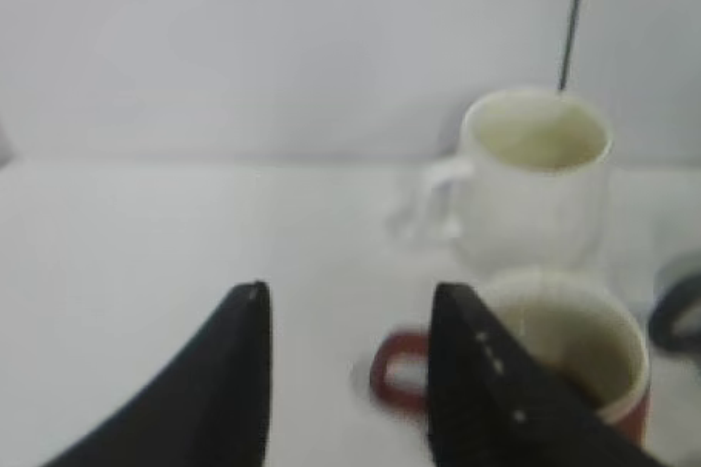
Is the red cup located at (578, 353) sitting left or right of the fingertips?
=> right
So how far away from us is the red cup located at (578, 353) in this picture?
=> approx. 35.1 cm
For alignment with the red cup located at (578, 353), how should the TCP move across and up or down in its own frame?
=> right by 10.9 cm / down by 14.3 cm
